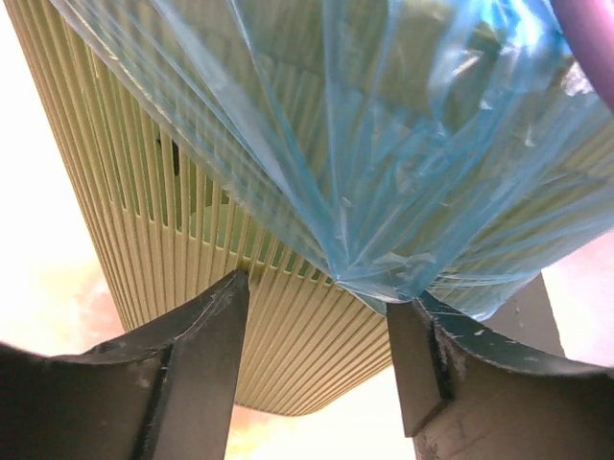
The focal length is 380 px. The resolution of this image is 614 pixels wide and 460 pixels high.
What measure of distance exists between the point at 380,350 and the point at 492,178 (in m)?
0.110

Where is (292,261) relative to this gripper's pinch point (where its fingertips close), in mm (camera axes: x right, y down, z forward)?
(-8, -8, -14)

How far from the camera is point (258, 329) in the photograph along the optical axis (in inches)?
6.91

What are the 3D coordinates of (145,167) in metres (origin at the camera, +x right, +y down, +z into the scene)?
(-0.052, -0.020, 0.117)

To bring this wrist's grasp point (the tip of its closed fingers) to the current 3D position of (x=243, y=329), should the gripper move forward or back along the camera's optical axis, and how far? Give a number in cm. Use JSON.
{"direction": "back", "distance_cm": 3.2}

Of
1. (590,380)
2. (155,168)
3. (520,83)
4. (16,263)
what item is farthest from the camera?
(16,263)

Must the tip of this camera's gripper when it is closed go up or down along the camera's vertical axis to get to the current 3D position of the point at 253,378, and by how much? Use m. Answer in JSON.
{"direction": "down", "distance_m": 0.070}

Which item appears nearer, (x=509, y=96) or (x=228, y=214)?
(x=509, y=96)

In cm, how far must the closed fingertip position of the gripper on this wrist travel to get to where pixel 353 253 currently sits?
4.6

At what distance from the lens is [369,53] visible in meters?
0.079

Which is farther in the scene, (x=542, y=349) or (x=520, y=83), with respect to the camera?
(x=542, y=349)

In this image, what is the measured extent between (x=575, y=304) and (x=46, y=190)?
628mm

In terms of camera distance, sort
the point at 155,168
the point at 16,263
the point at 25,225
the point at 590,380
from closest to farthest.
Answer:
the point at 590,380 < the point at 155,168 < the point at 16,263 < the point at 25,225

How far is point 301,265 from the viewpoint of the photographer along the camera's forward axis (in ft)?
0.445

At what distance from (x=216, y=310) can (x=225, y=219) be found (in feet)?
0.110

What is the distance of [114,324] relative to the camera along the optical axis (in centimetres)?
29.6

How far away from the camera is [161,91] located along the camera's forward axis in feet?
0.304

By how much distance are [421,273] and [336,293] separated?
1.74 inches

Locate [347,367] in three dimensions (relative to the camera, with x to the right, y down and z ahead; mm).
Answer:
(19, 72, 197)

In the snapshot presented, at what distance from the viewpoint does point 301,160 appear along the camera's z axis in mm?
96

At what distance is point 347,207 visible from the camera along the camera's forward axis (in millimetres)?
100

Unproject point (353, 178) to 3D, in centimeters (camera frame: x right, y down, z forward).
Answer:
(1.1, -1.3, 9.5)

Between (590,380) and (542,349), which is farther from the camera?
(542,349)

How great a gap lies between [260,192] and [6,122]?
42.5cm

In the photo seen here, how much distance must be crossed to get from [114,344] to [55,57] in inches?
3.07

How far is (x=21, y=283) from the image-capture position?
293 mm

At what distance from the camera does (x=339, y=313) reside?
15.6 centimetres
